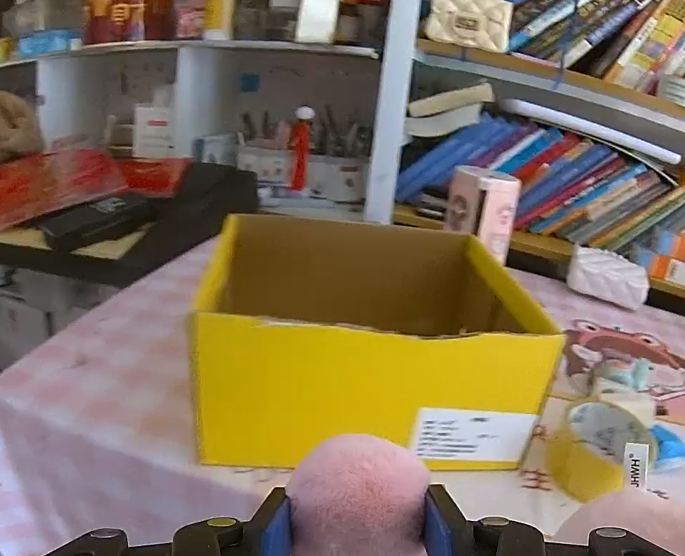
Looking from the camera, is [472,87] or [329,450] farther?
[472,87]

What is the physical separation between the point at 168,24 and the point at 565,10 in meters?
0.736

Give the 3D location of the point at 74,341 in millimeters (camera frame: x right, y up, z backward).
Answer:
(-264, -54, -478)

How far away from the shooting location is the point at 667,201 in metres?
0.789

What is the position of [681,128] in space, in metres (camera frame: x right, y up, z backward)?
(0.580, 0.288, -0.777)

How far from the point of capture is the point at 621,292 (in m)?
0.717

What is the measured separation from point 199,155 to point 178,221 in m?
0.335

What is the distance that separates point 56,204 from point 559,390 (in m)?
0.770

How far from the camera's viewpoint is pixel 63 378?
42.0 cm

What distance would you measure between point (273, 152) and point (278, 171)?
0.130 feet

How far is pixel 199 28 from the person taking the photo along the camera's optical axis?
3.028ft

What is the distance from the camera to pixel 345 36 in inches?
34.23

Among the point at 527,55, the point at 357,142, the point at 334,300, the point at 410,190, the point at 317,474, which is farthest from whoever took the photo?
the point at 357,142

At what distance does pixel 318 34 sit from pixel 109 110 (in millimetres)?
763

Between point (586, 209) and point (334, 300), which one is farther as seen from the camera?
point (586, 209)

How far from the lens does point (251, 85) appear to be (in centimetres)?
115.4

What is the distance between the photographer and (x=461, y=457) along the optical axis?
36.0 centimetres

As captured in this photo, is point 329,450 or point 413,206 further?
point 413,206

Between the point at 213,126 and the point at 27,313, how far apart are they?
69.2cm

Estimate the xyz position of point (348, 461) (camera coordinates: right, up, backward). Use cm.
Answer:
(0.1, -4.8, -13.5)

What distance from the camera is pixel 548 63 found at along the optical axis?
2.428 feet

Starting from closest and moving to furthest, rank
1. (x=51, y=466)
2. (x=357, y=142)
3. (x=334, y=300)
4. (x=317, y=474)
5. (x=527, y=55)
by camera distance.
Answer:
(x=317, y=474) → (x=51, y=466) → (x=334, y=300) → (x=527, y=55) → (x=357, y=142)

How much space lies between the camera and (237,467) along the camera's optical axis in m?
0.347
